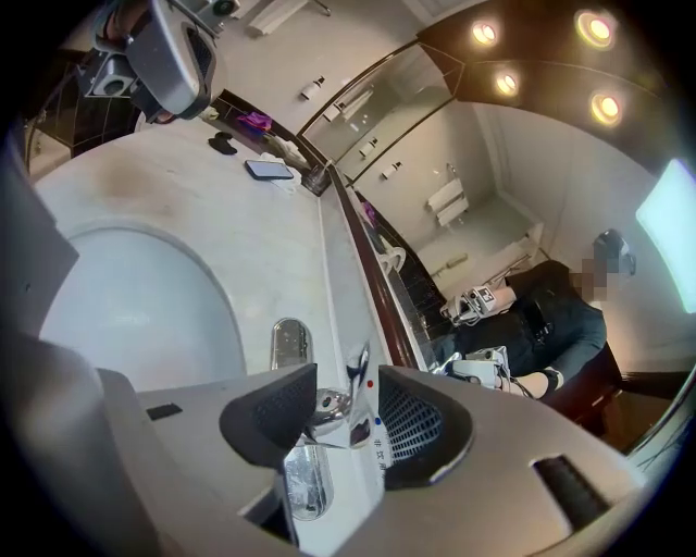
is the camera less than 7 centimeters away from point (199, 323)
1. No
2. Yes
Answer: 1
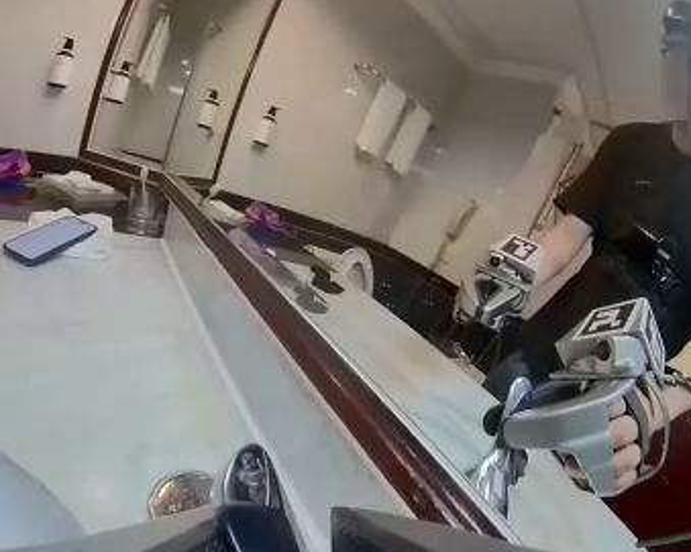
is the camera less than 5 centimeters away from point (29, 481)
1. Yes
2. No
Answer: 2
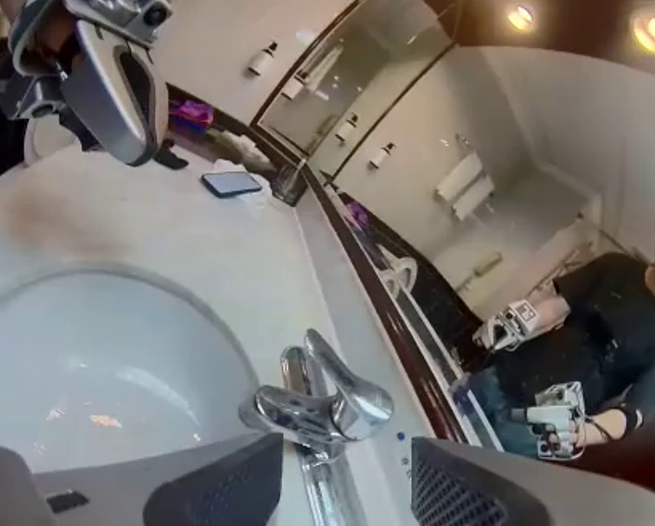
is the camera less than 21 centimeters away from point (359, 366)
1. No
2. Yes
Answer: 1
